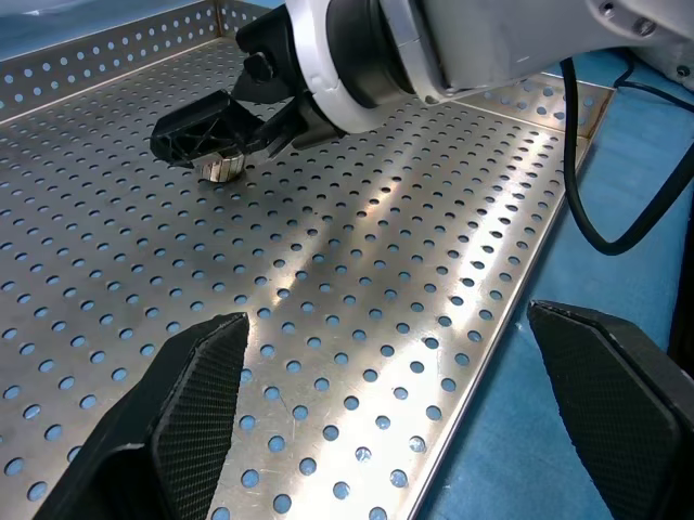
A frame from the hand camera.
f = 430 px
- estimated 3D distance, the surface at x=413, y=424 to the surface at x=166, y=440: 14 cm
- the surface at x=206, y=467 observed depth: 7 cm
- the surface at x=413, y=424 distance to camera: 18 cm
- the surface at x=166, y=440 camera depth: 6 cm
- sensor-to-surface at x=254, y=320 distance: 22 cm
